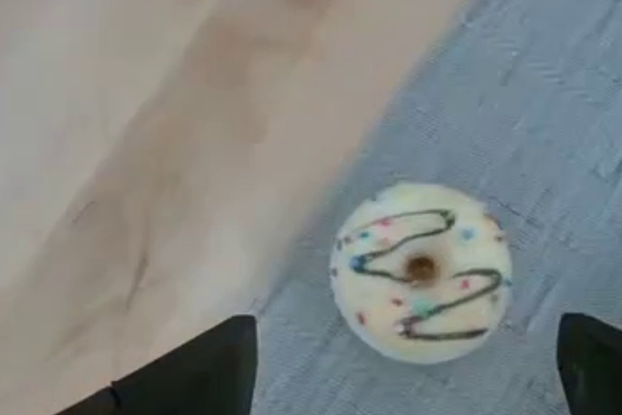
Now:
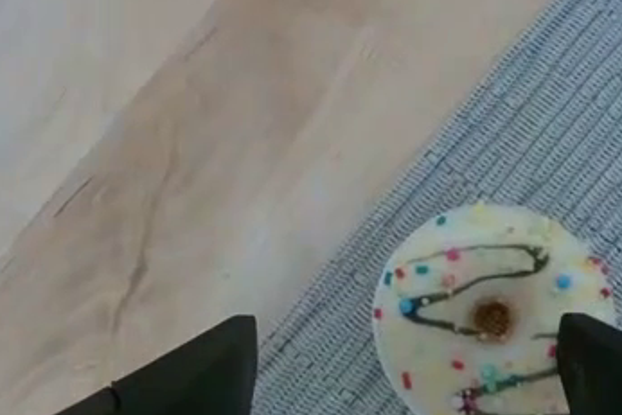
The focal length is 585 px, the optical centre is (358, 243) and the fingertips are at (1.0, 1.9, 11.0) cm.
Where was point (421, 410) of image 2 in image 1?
[374, 339]
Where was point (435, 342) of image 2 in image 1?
[379, 287]
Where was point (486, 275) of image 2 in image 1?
[411, 235]
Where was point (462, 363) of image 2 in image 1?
[401, 300]
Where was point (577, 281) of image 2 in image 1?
[478, 232]
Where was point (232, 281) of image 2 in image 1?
[218, 264]
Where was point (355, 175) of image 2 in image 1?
[306, 173]
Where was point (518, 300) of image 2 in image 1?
[438, 252]
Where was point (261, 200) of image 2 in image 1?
[232, 200]
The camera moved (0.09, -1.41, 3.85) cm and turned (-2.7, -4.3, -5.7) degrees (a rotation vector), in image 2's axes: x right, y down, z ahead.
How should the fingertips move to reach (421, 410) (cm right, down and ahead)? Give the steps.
Same point in image 1: (374, 339)
Lens distortion: small
Without the rotation = (374, 339) rotated by (2.7, 4.3, 5.7) degrees = (410, 315)
Parallax in y = 315 - 410 = -95 px
Pixels from centre = 315 - 243 = 72 px
Depth = (focal length * move down - pixels from centre * move ahead) / parallax = (585 * (-1.41) - 72 * 3.85) / (-95) = (-824.85 - 277.2) / (-95) = -1102.05 / (-95) = 11.6 cm
Right of the camera = (x - centre x) * depth / focal length = (421 - 358) * 11.6 / 585 = 1.2 cm
Down from the camera = (y - centre y) * depth / focal length = (410 - 243) * 11.6 / 585 = 3.3 cm
Offset = (right, down, depth) - fingertips = (1.2, 3.3, 11.6) - (1.0, 1.9, 11.0) = (0.2, 1.4, 0.6) cm
Is that point where the fingertips would close? maybe
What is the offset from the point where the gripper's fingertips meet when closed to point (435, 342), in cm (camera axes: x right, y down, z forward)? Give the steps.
Same point in image 1: (379, 287)
Lens distortion: small
Without the rotation = (379, 287) rotated by (2.7, 4.3, 5.7) degrees = (420, 264)
Parallax in y = 264 - 342 = -78 px
Pixels from centre = 264 - 243 = 21 px
Depth = (focal length * move down - pixels from centre * move ahead) / parallax = (585 * (-1.41) - 21 * 3.85) / (-78) = (-824.85 - 80.85) / (-78) = -905.7 / (-78) = 11.6 cm
Right of the camera = (x - centre x) * depth / focal length = (435 - 358) * 11.6 / 585 = 1.5 cm
Down from the camera = (y - centre y) * depth / focal length = (342 - 243) * 11.6 / 585 = 2.0 cm
Offset = (right, down, depth) - fingertips = (1.5, 2.0, 11.6) - (1.0, 1.9, 11.0) = (0.5, 0.1, 0.6) cm
Is that point where the fingertips would close? maybe
